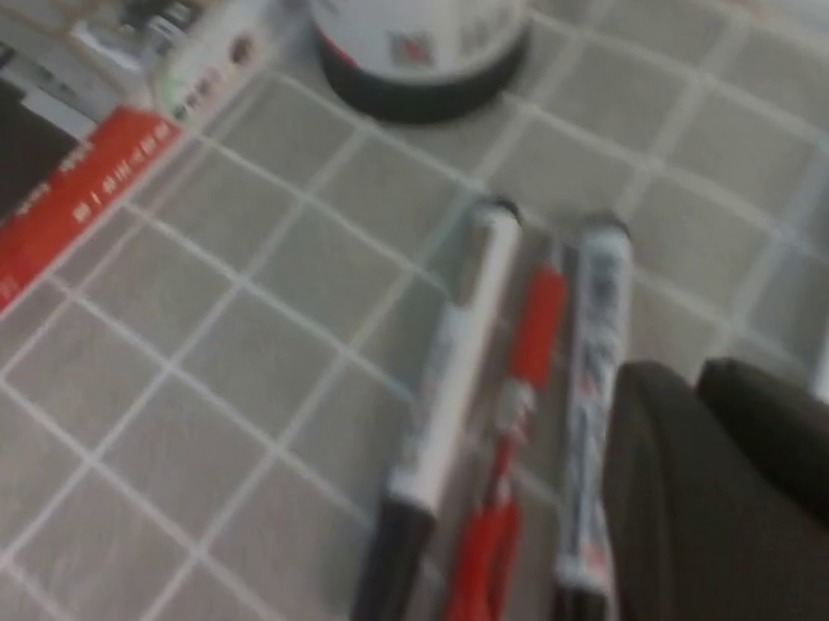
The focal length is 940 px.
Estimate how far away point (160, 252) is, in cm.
34.5
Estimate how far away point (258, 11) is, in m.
0.37
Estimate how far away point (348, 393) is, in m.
0.31
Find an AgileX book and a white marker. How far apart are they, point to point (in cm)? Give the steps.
AgileX book: pixel (41, 30), depth ≈ 37.8 cm
White marker: pixel (464, 334), depth ≈ 29.9 cm
Difference across the image ≈ 19.6 cm
Depth difference = 37.8 - 29.9 = 7.9 cm
Distance = √(difference across the image² + depth difference²) = √(19.6² + 7.9²) = 21.1 cm
